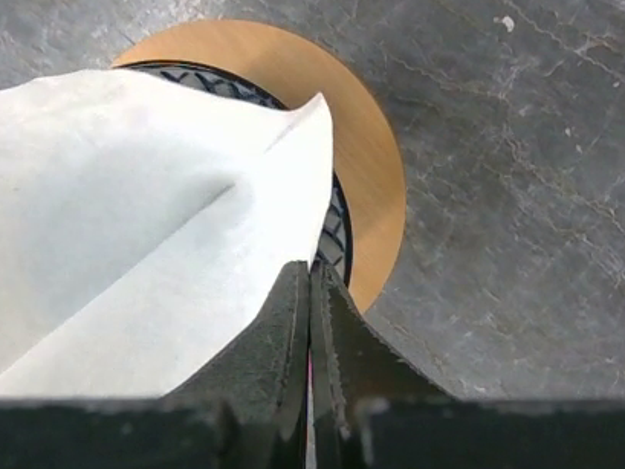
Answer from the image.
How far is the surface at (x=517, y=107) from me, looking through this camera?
34.0 centimetres.
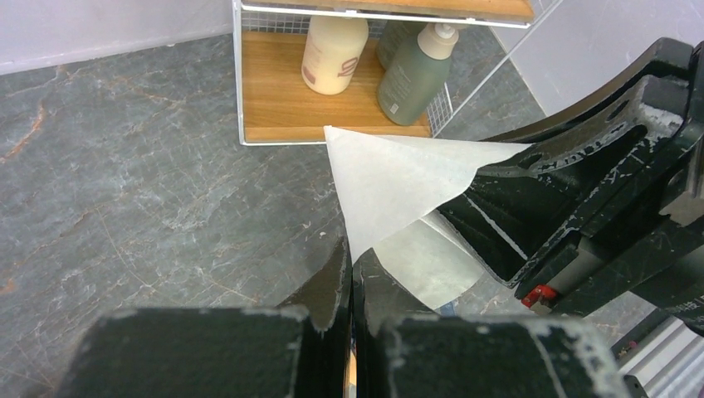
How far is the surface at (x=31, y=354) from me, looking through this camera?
37.2 centimetres.
